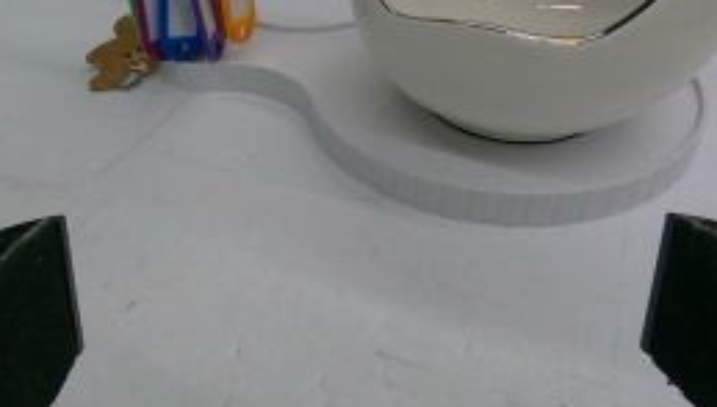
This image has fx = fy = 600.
[request] Which sits closer to the camera, the point at x=657, y=56 or the point at x=89, y=29, in this frame?
[reply] The point at x=657, y=56
[request] Can you tell how far the flat white stand located at x=593, y=181 is from the camera?
[reply] 8.9 inches
[request] Find which of the point at x=621, y=397 and the point at x=37, y=377 lies farther from the camera.
[reply] The point at x=621, y=397
